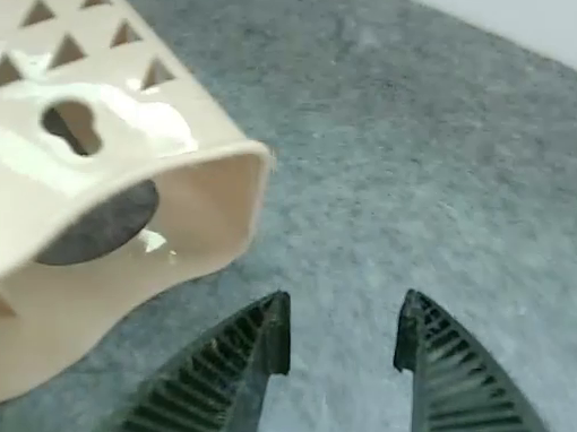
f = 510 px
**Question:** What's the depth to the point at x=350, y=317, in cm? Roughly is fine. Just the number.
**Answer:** 19

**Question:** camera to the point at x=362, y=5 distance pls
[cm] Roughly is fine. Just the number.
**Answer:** 27

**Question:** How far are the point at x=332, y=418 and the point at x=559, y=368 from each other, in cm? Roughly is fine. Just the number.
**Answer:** 9

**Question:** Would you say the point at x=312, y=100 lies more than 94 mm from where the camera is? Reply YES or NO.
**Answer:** YES

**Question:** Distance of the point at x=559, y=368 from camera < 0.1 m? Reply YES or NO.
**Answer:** NO

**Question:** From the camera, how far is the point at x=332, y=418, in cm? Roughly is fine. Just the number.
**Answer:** 17

